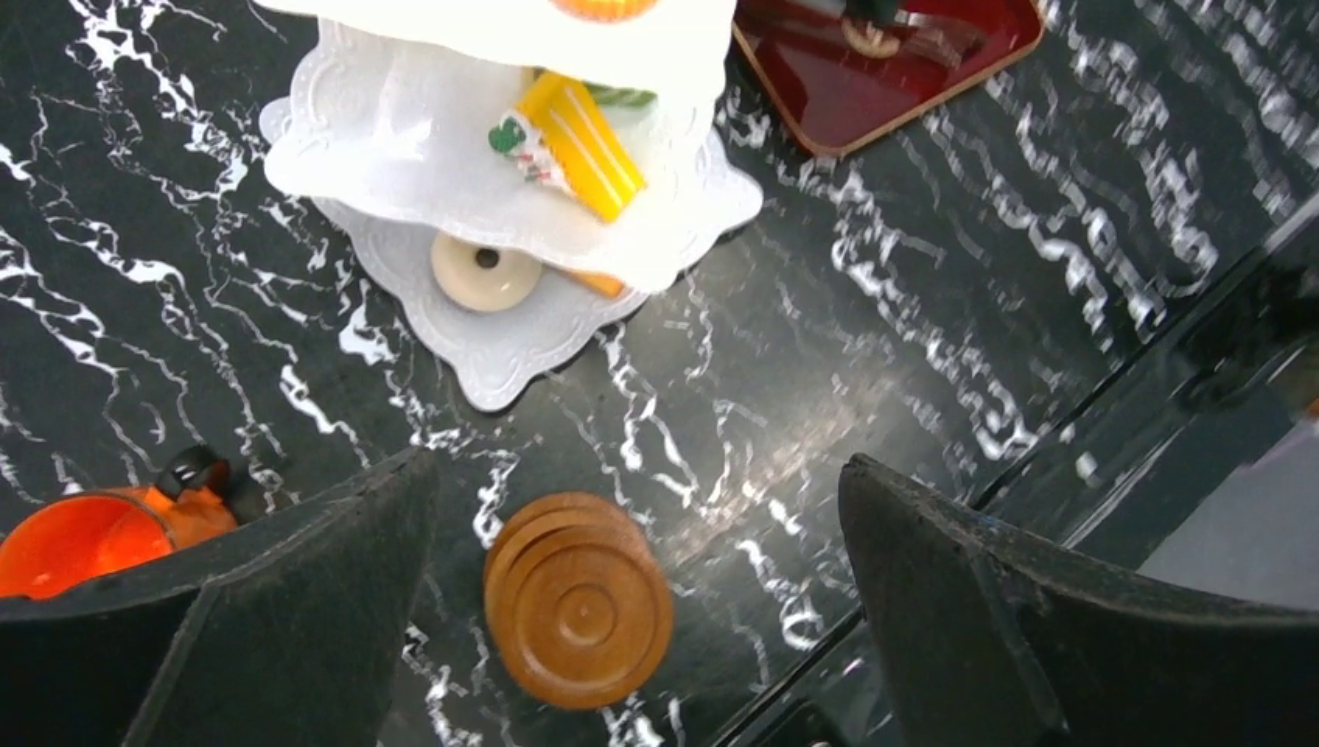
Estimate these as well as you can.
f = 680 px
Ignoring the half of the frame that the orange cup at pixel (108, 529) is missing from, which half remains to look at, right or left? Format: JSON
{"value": "left"}
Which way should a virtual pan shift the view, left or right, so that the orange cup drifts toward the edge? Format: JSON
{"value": "right"}
